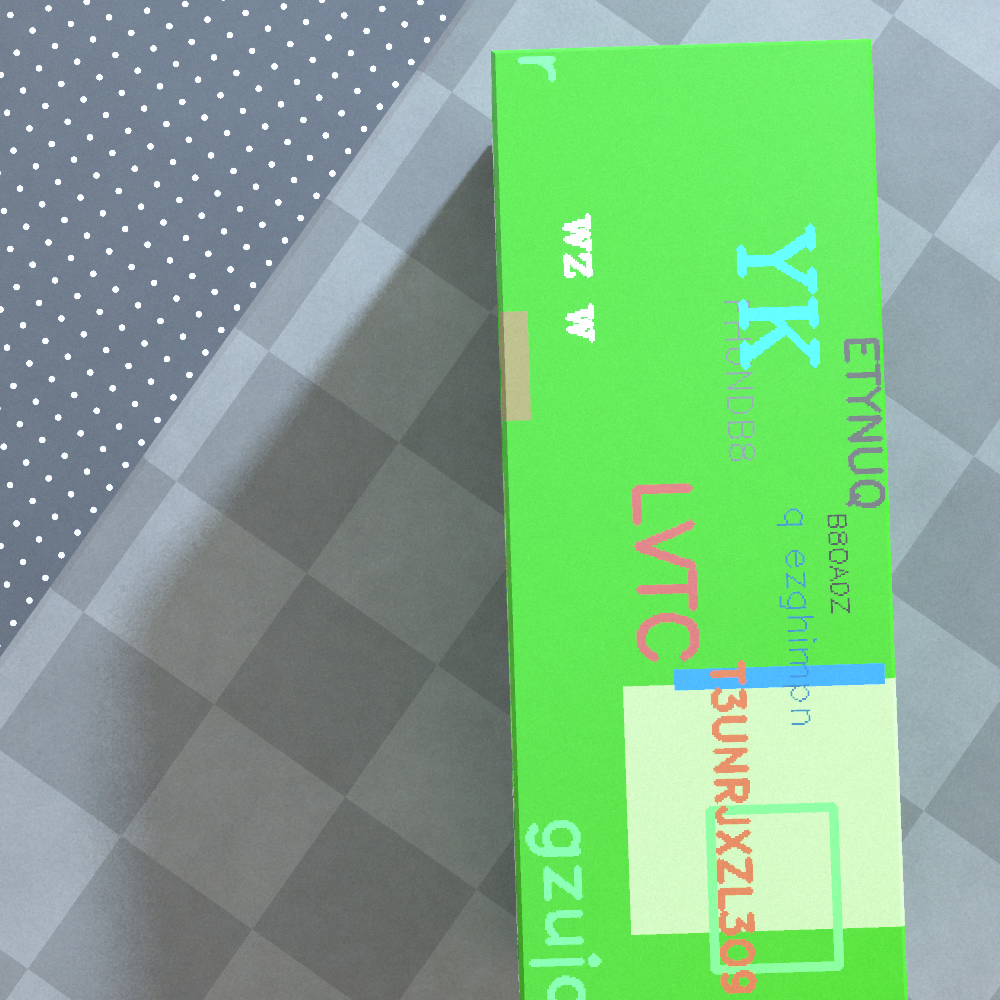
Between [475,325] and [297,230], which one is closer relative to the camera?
[475,325]

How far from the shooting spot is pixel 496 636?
1.245 ft

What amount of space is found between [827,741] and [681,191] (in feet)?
0.35

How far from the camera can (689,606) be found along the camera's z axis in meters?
0.31

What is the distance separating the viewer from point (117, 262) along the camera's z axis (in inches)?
39.40

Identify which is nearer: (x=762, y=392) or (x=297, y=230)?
(x=762, y=392)

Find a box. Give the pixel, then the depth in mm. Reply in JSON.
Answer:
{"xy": [697, 523], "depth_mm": 310}

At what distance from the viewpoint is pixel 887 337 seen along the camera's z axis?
1.251ft

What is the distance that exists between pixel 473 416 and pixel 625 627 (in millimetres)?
88

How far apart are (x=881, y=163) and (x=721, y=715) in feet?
0.48

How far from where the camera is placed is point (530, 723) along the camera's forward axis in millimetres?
309

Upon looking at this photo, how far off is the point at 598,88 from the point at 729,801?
13.5 cm

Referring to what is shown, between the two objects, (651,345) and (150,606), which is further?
(150,606)

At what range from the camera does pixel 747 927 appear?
30.8cm

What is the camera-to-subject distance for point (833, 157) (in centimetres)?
31.2

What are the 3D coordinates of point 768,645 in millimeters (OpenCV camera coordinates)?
(50, 27, 310)

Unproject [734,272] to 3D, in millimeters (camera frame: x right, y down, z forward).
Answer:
(44, -43, 312)

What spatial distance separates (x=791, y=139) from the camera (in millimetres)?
313
